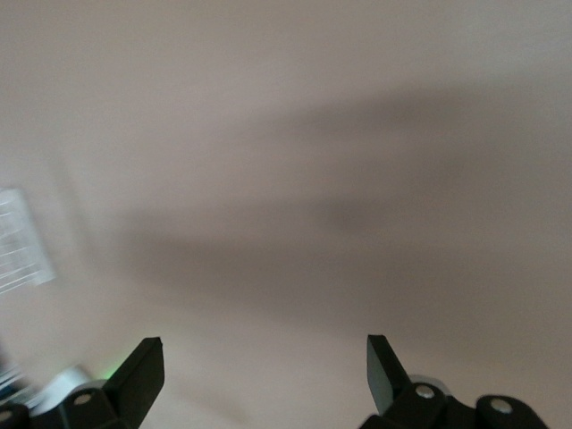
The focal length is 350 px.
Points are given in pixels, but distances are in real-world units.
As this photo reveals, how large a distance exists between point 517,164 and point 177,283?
0.452 meters

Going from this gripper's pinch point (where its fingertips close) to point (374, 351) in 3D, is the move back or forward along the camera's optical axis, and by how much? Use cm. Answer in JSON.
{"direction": "back", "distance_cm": 2.9}

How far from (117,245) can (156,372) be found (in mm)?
482

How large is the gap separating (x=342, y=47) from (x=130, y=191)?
36.1cm

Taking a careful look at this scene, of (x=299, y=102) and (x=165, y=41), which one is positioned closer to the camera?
(x=299, y=102)

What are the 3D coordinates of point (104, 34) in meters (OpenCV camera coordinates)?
(-0.223, -0.220, 0.415)

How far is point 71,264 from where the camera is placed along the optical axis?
674 mm

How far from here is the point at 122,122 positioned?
1.479 feet

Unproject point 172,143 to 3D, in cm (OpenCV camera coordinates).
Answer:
(-14.1, -8.8, 42.0)

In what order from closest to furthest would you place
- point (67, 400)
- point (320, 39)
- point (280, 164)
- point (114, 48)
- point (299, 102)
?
point (67, 400), point (320, 39), point (299, 102), point (280, 164), point (114, 48)

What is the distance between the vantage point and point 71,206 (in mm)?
599

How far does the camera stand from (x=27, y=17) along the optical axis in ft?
1.563

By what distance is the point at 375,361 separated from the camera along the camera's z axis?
133 mm

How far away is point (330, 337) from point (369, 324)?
0.058 meters

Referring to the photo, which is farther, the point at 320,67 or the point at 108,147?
the point at 108,147

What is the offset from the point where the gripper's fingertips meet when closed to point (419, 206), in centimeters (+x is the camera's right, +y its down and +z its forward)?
(12.3, -6.8, 13.0)

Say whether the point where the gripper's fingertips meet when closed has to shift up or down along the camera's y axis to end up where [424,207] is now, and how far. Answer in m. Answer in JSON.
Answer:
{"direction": "up", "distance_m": 0.067}

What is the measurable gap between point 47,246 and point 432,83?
75.7cm

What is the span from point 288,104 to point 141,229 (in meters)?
0.316

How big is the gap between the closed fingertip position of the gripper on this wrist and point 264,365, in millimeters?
350

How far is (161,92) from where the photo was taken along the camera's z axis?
401mm

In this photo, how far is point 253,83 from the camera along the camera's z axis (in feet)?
1.105

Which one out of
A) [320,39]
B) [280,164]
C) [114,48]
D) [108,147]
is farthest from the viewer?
[108,147]

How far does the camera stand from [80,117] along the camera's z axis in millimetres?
493

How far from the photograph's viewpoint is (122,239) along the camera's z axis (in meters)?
0.554

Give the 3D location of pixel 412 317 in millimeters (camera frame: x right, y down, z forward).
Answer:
(120, 99, 334)

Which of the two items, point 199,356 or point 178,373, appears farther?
point 178,373
